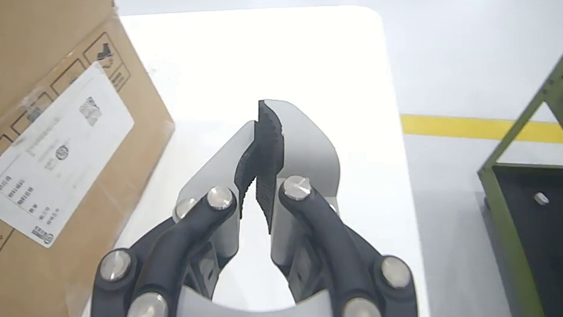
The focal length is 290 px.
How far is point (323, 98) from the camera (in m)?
0.37
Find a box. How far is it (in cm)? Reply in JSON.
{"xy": [20, 75], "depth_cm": 18.2}
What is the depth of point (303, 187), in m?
0.08
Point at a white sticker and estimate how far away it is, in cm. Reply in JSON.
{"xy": [41, 178], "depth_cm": 20.2}
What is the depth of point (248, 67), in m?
0.44
